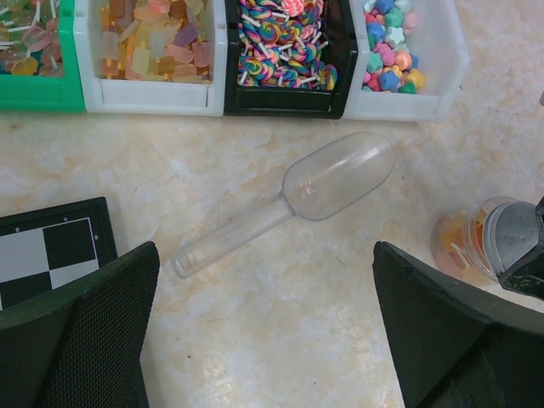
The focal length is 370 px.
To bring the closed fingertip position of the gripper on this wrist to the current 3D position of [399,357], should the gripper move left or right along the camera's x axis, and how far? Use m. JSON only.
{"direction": "right", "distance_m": 0.043}

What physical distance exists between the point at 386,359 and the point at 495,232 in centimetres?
15.4

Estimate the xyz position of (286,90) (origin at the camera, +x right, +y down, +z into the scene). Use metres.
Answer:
(0.013, -0.108, 0.348)

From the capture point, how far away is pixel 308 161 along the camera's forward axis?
33.7 cm

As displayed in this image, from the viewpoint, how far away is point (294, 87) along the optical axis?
37.7 cm

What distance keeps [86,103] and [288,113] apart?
7.23 inches

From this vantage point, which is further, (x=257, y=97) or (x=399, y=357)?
(x=257, y=97)

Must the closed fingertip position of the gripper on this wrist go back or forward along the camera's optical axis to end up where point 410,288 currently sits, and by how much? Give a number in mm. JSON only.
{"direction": "back", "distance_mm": 38}

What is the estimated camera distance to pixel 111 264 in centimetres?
11.5

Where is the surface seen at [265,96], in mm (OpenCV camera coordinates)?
(-6, -102, 347)

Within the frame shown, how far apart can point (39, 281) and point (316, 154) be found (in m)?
0.254

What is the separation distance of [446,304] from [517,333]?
24 millimetres

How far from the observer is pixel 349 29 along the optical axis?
0.342m

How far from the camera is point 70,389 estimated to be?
8.0cm

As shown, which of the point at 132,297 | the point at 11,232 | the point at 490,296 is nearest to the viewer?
the point at 490,296

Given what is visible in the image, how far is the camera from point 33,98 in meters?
0.304

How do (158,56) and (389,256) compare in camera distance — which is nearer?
(389,256)

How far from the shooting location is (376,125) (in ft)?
1.364

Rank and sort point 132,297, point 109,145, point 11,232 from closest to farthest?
point 132,297 → point 11,232 → point 109,145

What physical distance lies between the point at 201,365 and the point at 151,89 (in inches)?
9.58

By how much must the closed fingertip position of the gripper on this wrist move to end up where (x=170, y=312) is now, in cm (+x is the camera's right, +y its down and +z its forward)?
(-8.6, 7.5, 16.8)

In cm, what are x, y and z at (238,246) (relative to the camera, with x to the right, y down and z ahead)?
(-3.2, 3.9, 34.5)

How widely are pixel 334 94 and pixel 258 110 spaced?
0.075 m

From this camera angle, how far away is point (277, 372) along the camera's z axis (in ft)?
1.062

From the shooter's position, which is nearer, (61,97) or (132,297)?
(132,297)

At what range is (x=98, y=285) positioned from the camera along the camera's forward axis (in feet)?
0.314

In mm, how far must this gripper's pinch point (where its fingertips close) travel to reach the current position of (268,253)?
203
